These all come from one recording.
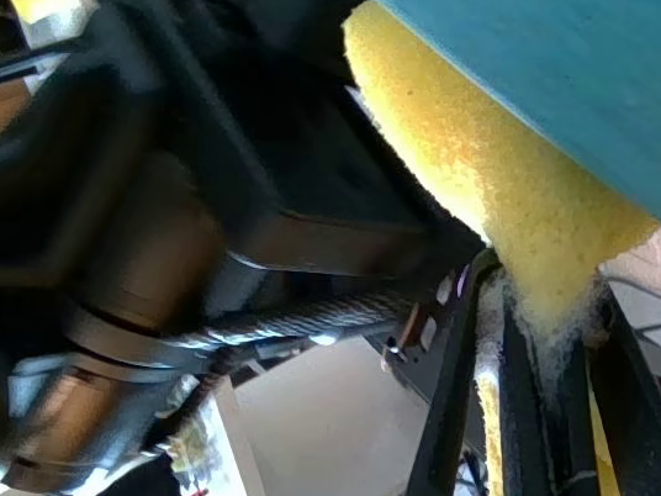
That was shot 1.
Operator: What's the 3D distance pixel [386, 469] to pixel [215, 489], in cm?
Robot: approx. 44cm
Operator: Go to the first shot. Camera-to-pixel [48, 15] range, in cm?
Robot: approx. 119cm
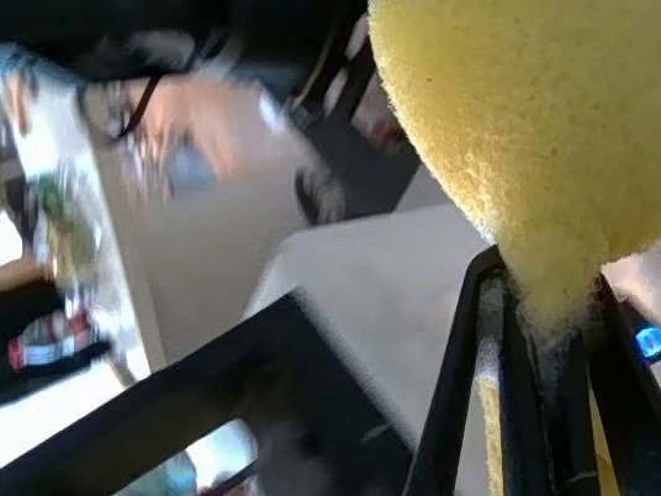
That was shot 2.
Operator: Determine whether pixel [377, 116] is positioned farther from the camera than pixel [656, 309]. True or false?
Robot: true
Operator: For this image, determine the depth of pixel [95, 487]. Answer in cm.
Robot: approx. 26cm
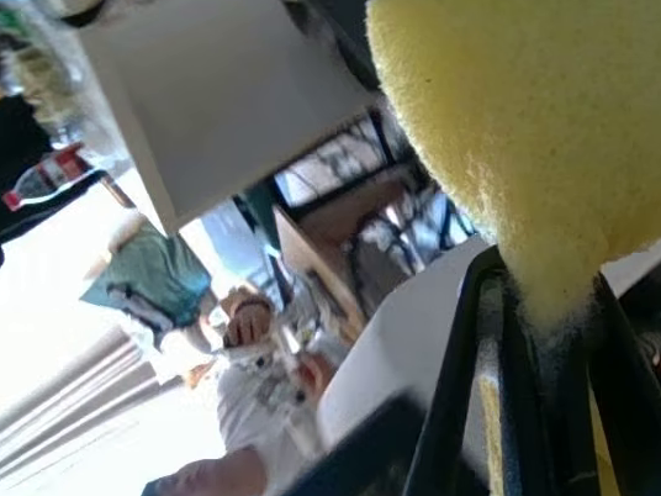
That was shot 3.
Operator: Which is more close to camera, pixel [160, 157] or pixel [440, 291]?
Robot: pixel [440, 291]
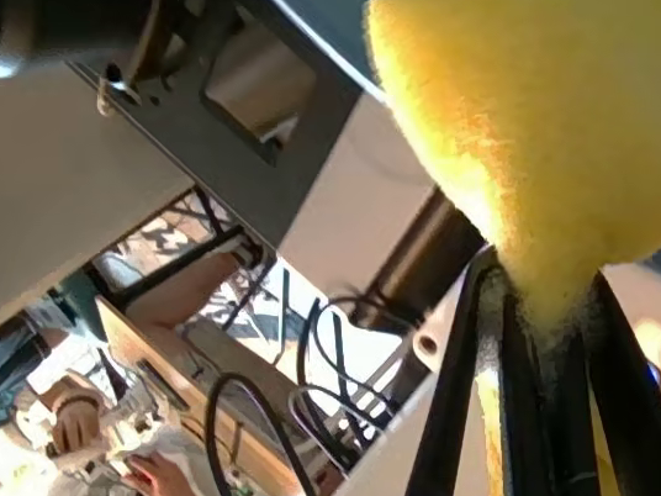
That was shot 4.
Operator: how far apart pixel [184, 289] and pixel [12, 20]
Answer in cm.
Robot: approx. 170cm
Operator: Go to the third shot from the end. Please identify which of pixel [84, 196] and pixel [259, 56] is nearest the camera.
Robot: pixel [259, 56]
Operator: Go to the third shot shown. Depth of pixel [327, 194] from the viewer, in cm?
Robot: approx. 210cm
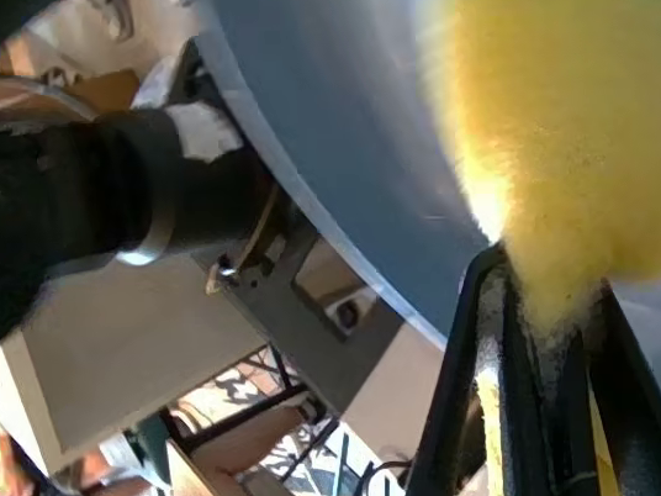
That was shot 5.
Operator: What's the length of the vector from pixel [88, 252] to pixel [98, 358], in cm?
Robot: approx. 138cm
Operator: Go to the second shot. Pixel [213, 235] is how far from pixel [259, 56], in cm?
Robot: approx. 148cm
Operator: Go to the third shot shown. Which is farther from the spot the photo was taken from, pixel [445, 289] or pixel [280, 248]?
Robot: pixel [280, 248]
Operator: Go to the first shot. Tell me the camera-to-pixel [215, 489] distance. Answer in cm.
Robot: approx. 167cm
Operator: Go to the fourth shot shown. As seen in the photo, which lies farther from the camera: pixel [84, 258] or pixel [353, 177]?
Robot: pixel [84, 258]
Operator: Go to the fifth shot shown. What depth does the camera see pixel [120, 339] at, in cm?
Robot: approx. 179cm
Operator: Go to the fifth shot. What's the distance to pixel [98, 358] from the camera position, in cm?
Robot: approx. 175cm
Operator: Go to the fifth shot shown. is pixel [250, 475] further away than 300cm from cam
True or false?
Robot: false
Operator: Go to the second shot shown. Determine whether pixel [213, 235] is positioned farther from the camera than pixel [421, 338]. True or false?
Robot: true
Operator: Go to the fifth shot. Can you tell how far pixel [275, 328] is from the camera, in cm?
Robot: approx. 52cm
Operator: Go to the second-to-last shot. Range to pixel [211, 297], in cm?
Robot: approx. 213cm
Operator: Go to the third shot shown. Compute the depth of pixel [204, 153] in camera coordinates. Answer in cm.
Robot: approx. 175cm
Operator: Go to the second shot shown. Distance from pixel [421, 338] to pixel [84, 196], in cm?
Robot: approx. 129cm
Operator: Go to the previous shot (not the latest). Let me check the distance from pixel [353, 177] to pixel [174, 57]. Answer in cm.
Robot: approx. 12cm
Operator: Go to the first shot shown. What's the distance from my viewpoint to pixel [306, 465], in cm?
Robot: approx. 189cm
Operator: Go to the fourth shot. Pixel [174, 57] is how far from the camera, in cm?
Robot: approx. 43cm
